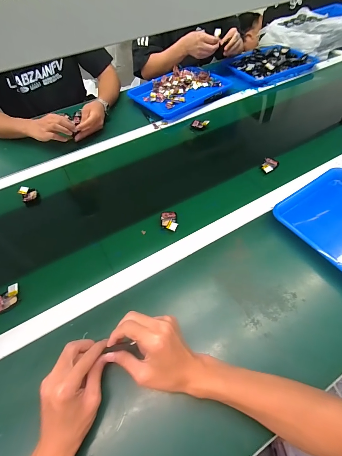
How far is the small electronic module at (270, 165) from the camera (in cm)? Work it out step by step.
Opposite edges: (273, 159), (265, 173)
Actual size: about 4.5 cm
Apparent size = sqrt((273 - 265)^2 + (173 - 159)^2) = 16 px
Focal length: about 240 px
Depth = focal length * actual size / apparent size = 240 * 4.5 / 16 = 67.5 cm
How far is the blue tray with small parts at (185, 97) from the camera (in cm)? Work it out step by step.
Opposite edges: (127, 94), (231, 82)
Actual size: about 38.9 cm
Apparent size = sqrt((231 - 127)^2 + (94 - 82)^2) = 105 px
Depth = focal length * actual size / apparent size = 240 * 38.9 / 105 = 88.9 cm
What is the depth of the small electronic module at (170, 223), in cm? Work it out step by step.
Opposite edges: (171, 211), (171, 231)
Actual size: about 4.6 cm
Apparent size = 231 - 211 = 20 px
Depth = focal length * actual size / apparent size = 240 * 4.6 / 20 = 55.2 cm
